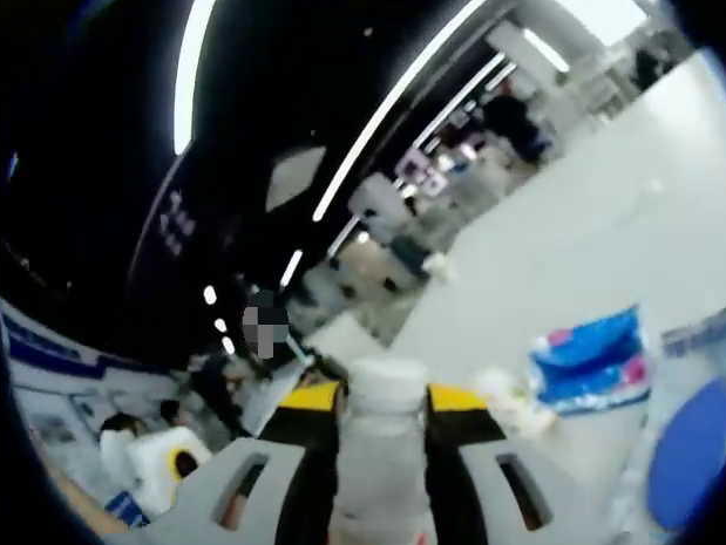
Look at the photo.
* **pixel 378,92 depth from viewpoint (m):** 3.020
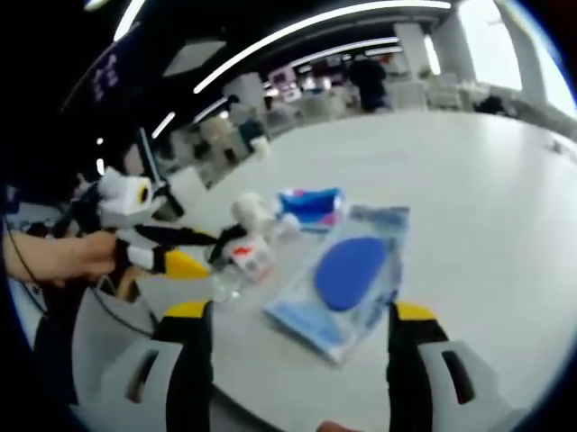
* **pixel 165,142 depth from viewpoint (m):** 3.793
